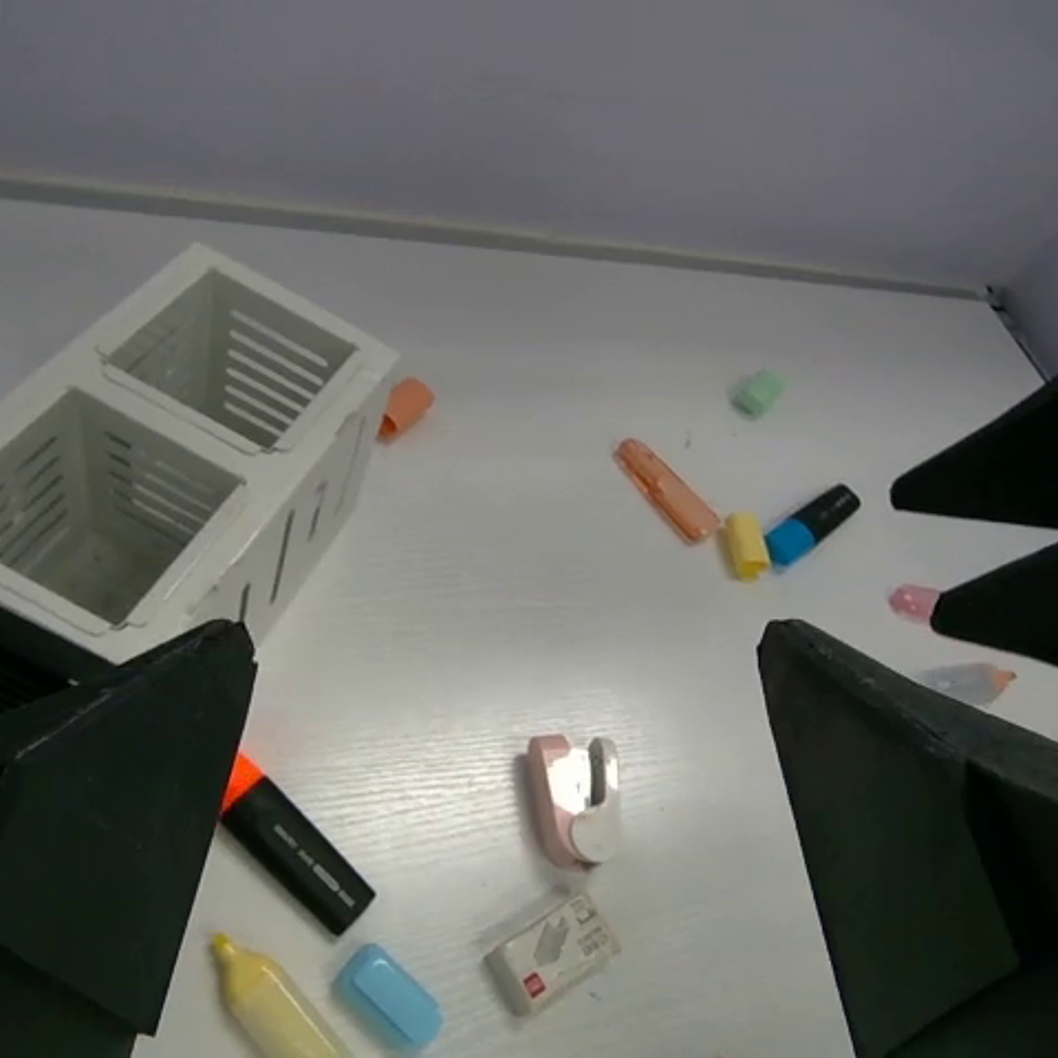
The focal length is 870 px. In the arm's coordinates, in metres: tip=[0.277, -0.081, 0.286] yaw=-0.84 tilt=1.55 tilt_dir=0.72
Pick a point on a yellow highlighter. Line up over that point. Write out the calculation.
Yellow highlighter: at (263, 997)
Spot straight below the gripper: (313, 966)
Gap right in the image ≈ -0.019 m
Gap up in the image ≈ -0.015 m
Image right, in the arm's axes = (cos(yaw), sin(yaw)) = (cos(-0.84), sin(-0.84)) = (0.667, -0.745)
Image up, in the arm's axes = (-sin(yaw), cos(yaw)) = (0.745, 0.667)
Move = gap right * image right + gap up * image up = -0.019 * (0.667, -0.745) + (-0.015) * (0.745, 0.667) = (-0.024, 0.004) m
New position = tip + move = (0.277, -0.081) + (-0.024, 0.004) = (0.253, -0.077) m
Distance to move = sqrt((-0.024)^2 + 0.004^2) = 0.024 m
Lined up already (within 0.02 m)? 0.024 >= 0.02, so no
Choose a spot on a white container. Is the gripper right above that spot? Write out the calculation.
White container: at (162, 483)
Spot straight below the gripper: (313, 966)
Gap right in the image ≈ -0.096 m
Gap up in the image ≈ 0.155 m
Image right, in the arm's axes = (cos(yaw), sin(yaw)) = (cos(-0.84), sin(-0.84)) = (0.667, -0.745)
Image up, in the arm's axes = (-sin(yaw), cos(yaw)) = (0.745, 0.667)
Move = gap right * image right + gap up * image up = -0.096 * (0.667, -0.745) + 0.155 * (0.745, 0.667) = (0.051, 0.175) m
New position = tip + move = (0.277, -0.081) + (0.051, 0.175) = (0.328, 0.094) m
Distance to move = sqrt(0.051^2 + 0.175^2) = 0.182 m
Lined up (within 0.02 m)? 0.182 >= 0.02, so no
